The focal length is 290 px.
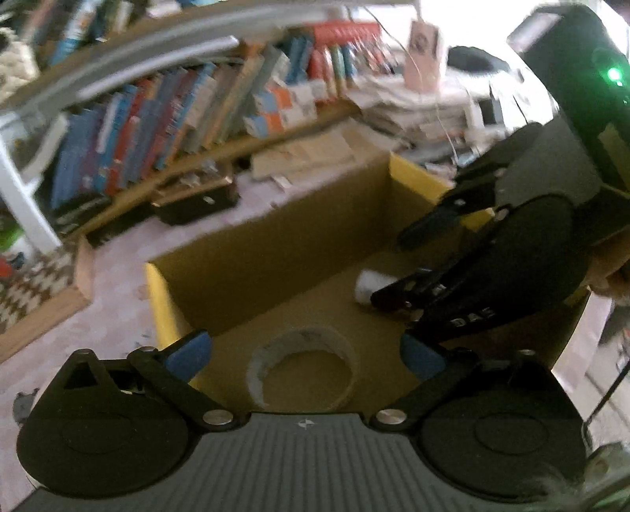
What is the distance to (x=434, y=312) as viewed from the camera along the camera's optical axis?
0.411 ft

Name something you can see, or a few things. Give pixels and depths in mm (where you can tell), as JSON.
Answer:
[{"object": "open cardboard box", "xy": [163, 303], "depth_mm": 186}, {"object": "cylinder", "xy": [372, 286]}]

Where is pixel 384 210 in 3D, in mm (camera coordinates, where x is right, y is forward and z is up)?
(83, 296, 53)

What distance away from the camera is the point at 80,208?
42.9 cm

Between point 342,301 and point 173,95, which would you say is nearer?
point 342,301

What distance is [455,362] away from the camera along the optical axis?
0.275 ft

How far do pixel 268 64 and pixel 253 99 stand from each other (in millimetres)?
86

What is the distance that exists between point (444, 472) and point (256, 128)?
59.9 cm

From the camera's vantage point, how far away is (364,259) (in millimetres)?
328

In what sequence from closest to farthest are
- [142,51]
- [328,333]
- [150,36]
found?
[328,333]
[150,36]
[142,51]

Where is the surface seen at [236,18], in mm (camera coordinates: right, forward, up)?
(-144, 452, 516)

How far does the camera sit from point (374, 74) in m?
0.572

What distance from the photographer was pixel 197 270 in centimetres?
22.5

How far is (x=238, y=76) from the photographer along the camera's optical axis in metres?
0.491

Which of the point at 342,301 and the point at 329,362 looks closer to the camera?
the point at 329,362

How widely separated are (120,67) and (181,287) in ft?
1.687

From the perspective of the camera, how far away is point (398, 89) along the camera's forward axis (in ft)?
1.681

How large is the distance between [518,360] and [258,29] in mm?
739
